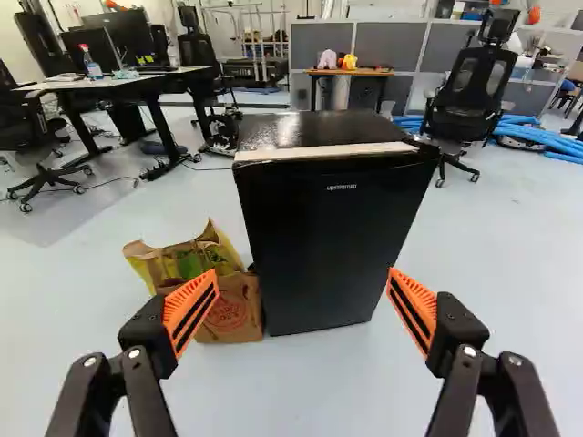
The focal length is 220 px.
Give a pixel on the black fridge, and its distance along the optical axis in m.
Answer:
(332, 228), 0.570 m

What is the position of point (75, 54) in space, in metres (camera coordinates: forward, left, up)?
(1.622, 1.784, 1.377)

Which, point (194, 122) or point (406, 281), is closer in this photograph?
point (406, 281)

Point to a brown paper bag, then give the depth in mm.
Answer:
(232, 312), 862 mm

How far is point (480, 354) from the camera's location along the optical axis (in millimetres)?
105

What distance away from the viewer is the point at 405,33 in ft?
7.832

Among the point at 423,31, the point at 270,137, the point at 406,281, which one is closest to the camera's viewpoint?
the point at 406,281

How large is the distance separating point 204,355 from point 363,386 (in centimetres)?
63.4

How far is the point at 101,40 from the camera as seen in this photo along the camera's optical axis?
1530 millimetres

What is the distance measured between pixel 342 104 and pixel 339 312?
3.030 meters

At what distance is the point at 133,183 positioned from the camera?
6.349 feet

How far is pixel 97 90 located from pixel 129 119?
5.458ft

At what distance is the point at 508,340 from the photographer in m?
0.916

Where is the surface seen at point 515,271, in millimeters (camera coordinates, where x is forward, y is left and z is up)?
(1187, -1194, -244)

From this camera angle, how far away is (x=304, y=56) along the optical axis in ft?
8.821

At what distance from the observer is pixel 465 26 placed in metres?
2.297

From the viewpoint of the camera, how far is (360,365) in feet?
2.808

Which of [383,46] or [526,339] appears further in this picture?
[383,46]

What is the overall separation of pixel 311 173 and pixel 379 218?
0.763ft

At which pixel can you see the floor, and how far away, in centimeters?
[301,392], 78.9 centimeters
